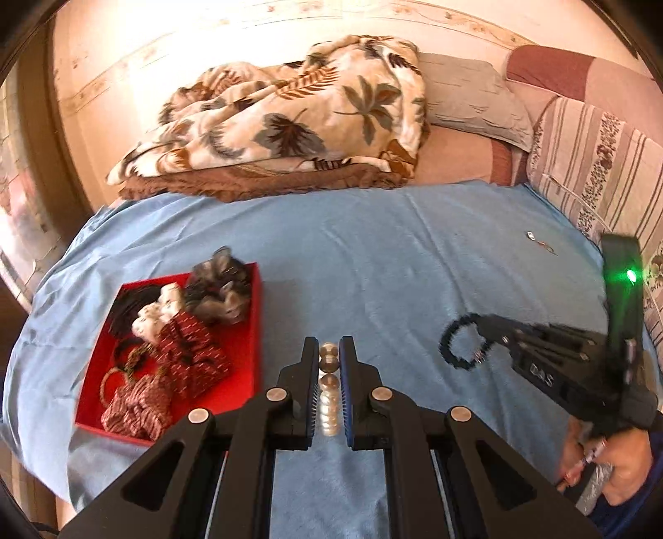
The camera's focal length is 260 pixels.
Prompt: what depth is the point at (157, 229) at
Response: About 45.8 centimeters

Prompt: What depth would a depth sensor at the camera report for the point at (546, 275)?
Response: About 32.6 centimeters

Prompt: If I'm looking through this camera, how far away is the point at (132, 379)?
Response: About 21.3 centimeters

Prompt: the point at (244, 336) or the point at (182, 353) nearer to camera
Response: The point at (182, 353)

